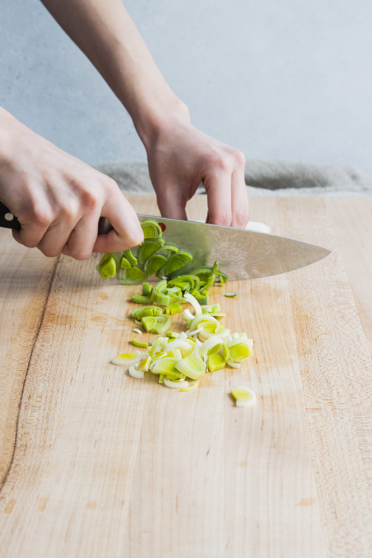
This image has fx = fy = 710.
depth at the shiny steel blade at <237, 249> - 68.2 centimetres
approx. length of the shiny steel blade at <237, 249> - 18.5 centimetres
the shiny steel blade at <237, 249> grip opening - 4.9 centimetres
